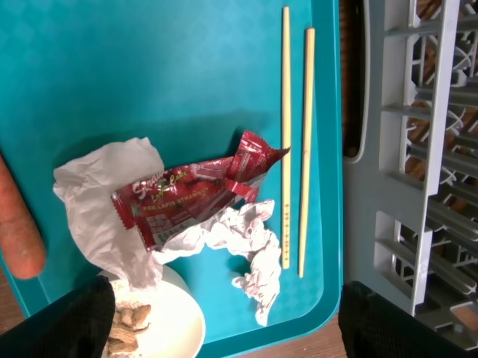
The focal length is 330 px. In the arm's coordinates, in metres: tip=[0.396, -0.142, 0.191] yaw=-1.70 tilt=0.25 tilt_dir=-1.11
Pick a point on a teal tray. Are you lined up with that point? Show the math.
Teal tray: pixel (81, 73)
Going straight down, the gripper lands at: (180, 148)
Gap right in the image ≈ -0.071 m
Gap up in the image ≈ 0.060 m
Image right, in the arm's axes = (cos(yaw), sin(yaw)) = (cos(-1.70), sin(-1.70)) = (-0.129, -0.992)
Image up, in the arm's axes = (-sin(yaw), cos(yaw)) = (0.992, -0.129)
Move = gap right × image right + gap up × image up = -0.071 × (-0.129, -0.992) + 0.060 × (0.992, -0.129) = (0.069, 0.063) m
New position = tip + move = (0.396, -0.142) + (0.069, 0.063) = (0.465, -0.079) m
Distance to move = √(0.069² + 0.063²) = 0.093 m
Lined up (within 0.02 m)? 0.093 ≥ 0.02, so no
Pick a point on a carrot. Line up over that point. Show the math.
Carrot: pixel (17, 231)
Going straight down, the gripper lands at: (180, 148)
Gap right in the image ≈ -0.127 m
Gap up in the image ≈ -0.055 m
Image right, in the arm's axes = (cos(yaw), sin(yaw)) = (cos(-1.70), sin(-1.70)) = (-0.129, -0.992)
Image up, in the arm's axes = (-sin(yaw), cos(yaw)) = (0.992, -0.129)
Move = gap right × image right + gap up × image up = -0.127 × (-0.129, -0.992) + (-0.055) × (0.992, -0.129) = (-0.038, 0.133) m
New position = tip + move = (0.396, -0.142) + (-0.038, 0.133) = (0.358, -0.009) m
Distance to move = √((-0.038)² + 0.133²) = 0.138 m
Lined up already (within 0.02 m)? 0.138 ≥ 0.02, so no
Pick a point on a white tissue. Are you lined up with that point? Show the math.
White tissue: pixel (128, 161)
Going straight down, the gripper lands at: (180, 148)
Gap right in the image ≈ -0.042 m
Gap up in the image ≈ -0.005 m
Image right, in the arm's axes = (cos(yaw), sin(yaw)) = (cos(-1.70), sin(-1.70)) = (-0.129, -0.992)
Image up, in the arm's axes = (-sin(yaw), cos(yaw)) = (0.992, -0.129)
Move = gap right × image right + gap up × image up = -0.042 × (-0.129, -0.992) + (-0.005) × (0.992, -0.129) = (0.000, 0.042) m
New position = tip + move = (0.396, -0.142) + (0.000, 0.042) = (0.396, -0.100) m
Distance to move = √(0.000² + 0.042²) = 0.042 m
Lined up (within 0.02 m)? 0.042 ≥ 0.02, so no
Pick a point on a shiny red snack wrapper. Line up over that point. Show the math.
Shiny red snack wrapper: pixel (168, 202)
Going straight down, the gripper lands at: (180, 148)
Gap right in the image ≈ -0.013 m
Gap up in the image ≈ -0.034 m
Image right, in the arm's axes = (cos(yaw), sin(yaw)) = (cos(-1.70), sin(-1.70)) = (-0.129, -0.992)
Image up, in the arm's axes = (-sin(yaw), cos(yaw)) = (0.992, -0.129)
Move = gap right × image right + gap up × image up = -0.013 × (-0.129, -0.992) + (-0.034) × (0.992, -0.129) = (-0.032, 0.017) m
New position = tip + move = (0.396, -0.142) + (-0.032, 0.017) = (0.364, -0.125) m
Distance to move = √((-0.032)² + 0.017²) = 0.036 m
Lined up already (within 0.02 m)? 0.036 ≥ 0.02, so no
